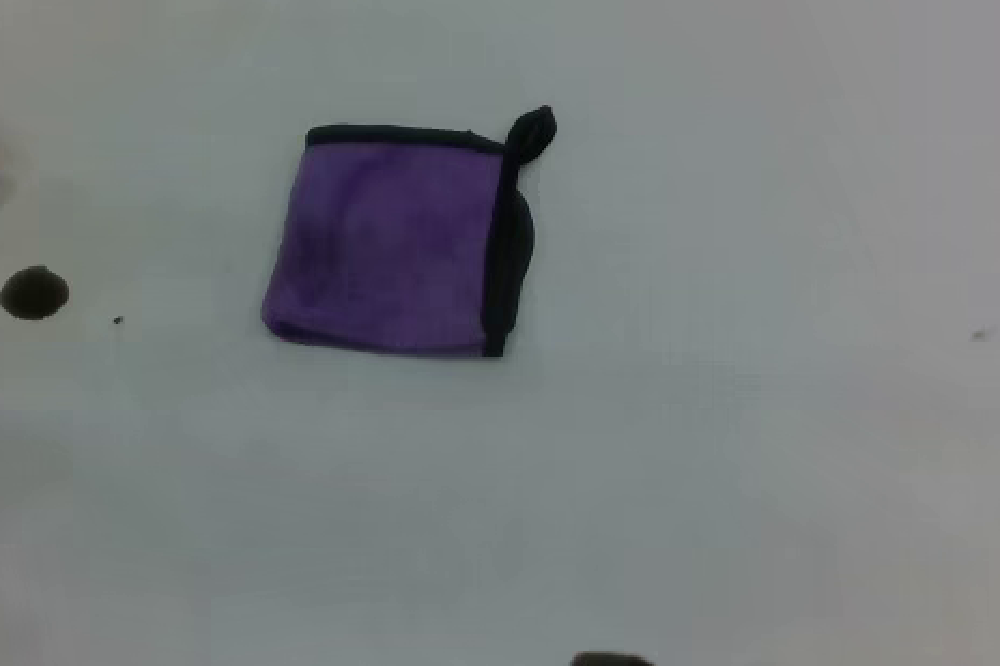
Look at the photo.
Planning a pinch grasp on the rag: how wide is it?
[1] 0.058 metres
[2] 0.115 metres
2
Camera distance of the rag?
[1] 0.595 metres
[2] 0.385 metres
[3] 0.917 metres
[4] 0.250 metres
1
